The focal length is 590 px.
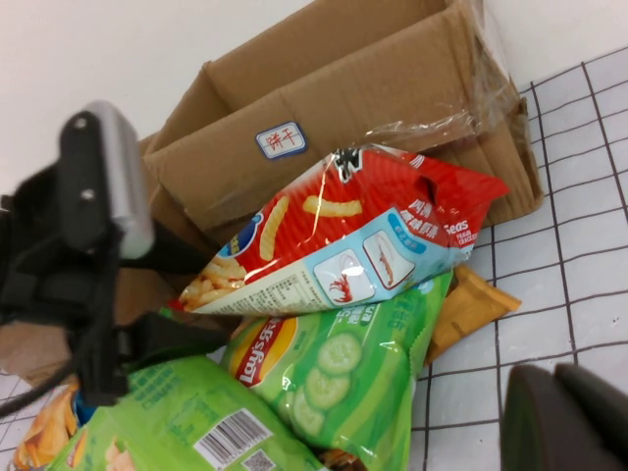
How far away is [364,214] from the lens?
352 mm

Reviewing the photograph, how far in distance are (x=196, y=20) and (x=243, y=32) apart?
0.165ft

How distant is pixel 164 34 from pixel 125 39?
0.046 meters

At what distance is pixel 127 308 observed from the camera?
491 millimetres

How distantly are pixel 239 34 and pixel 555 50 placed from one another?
0.320 metres

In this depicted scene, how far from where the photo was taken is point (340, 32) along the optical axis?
0.578 m

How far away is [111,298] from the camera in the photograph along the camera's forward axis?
313 mm

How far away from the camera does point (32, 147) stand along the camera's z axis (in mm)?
768

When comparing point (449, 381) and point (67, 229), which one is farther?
point (449, 381)

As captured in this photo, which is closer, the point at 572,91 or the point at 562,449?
the point at 562,449

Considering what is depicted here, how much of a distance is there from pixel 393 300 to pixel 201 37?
0.392 meters

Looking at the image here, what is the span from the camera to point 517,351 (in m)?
0.404

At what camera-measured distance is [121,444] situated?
1.248 ft

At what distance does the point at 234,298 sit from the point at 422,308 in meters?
0.125

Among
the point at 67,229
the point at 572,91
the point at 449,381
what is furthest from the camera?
the point at 572,91

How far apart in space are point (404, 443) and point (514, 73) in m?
0.431

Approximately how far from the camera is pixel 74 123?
0.289m

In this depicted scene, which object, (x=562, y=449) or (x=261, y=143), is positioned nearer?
(x=562, y=449)

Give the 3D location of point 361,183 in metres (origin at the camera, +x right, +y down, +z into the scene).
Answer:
(0.029, -0.038, 0.352)

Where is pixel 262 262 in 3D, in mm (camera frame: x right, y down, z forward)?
(-32, 10, 388)

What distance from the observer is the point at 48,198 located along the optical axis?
1.003 ft

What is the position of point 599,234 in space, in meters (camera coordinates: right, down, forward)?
(0.210, -0.010, 0.440)

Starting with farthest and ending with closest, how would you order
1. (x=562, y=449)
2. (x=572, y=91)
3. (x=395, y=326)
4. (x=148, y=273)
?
1. (x=572, y=91)
2. (x=148, y=273)
3. (x=395, y=326)
4. (x=562, y=449)
